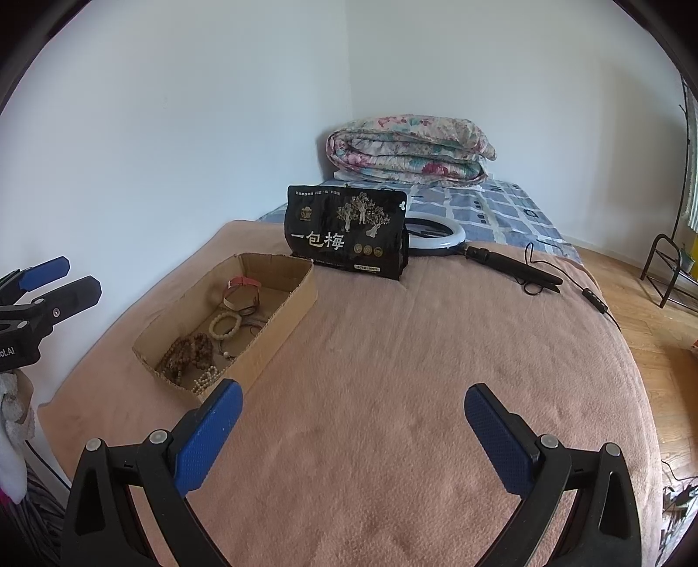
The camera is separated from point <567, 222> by 50 inches.
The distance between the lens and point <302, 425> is 10 inches.
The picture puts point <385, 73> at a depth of 45 inches.
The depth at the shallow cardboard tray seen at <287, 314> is 13 inches.
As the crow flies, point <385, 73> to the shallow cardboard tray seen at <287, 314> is 63 inches.
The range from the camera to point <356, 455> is 9 inches.
